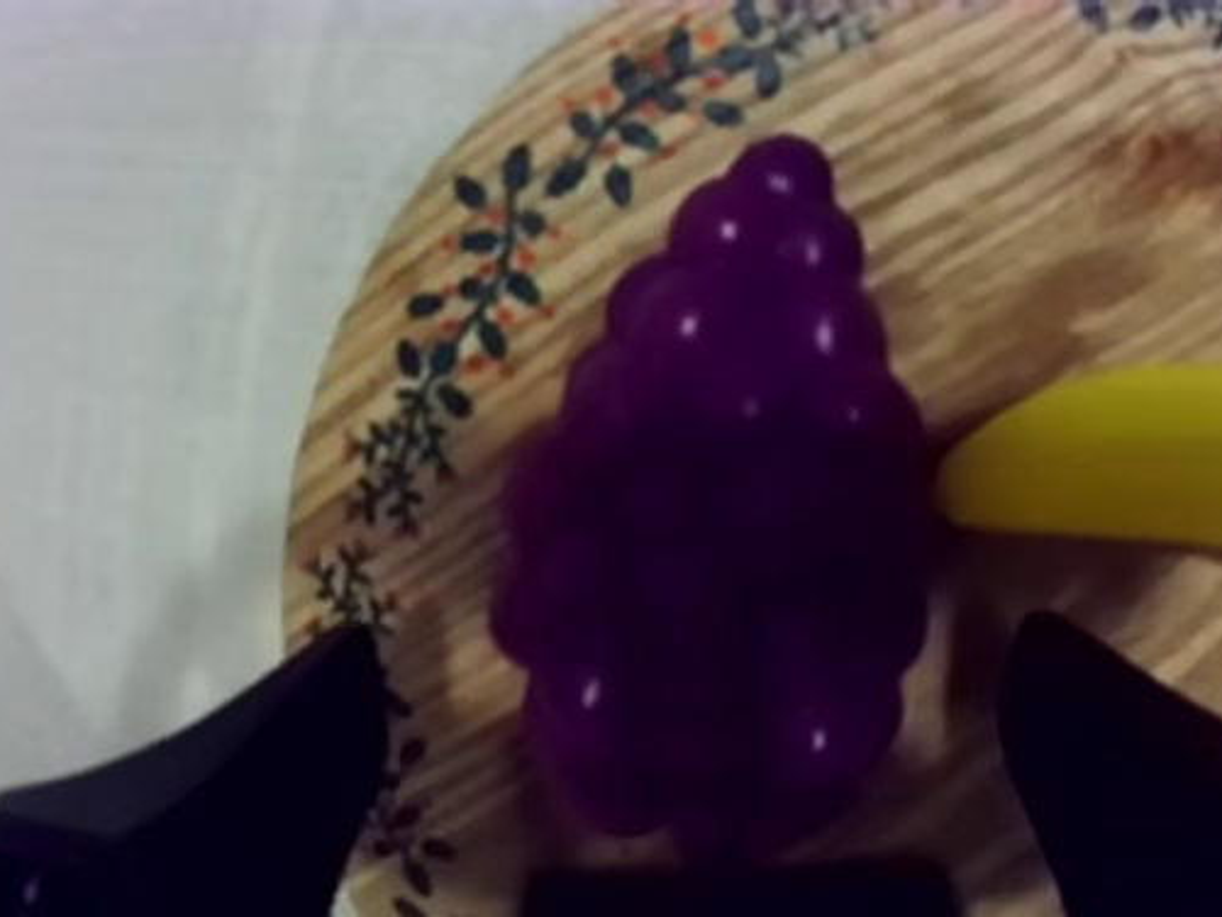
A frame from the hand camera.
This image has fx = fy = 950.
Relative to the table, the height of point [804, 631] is 51 mm.
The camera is 184 mm above the table.
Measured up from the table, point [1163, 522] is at 34 mm.
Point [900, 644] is 40 mm above the table.
